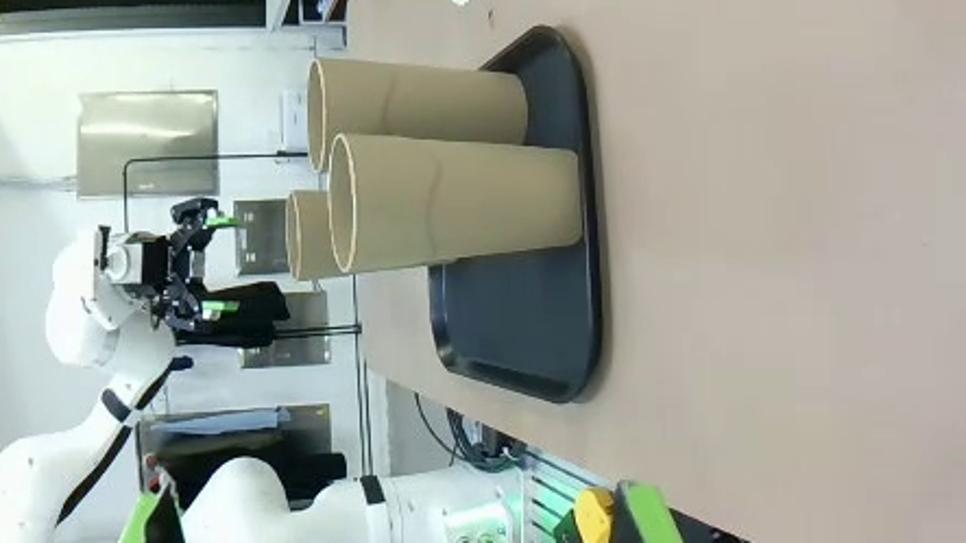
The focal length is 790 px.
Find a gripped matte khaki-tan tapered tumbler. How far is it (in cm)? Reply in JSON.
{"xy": [356, 94], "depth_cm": 53.3}
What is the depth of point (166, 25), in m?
4.291
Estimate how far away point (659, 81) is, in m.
0.411
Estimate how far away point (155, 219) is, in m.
4.204
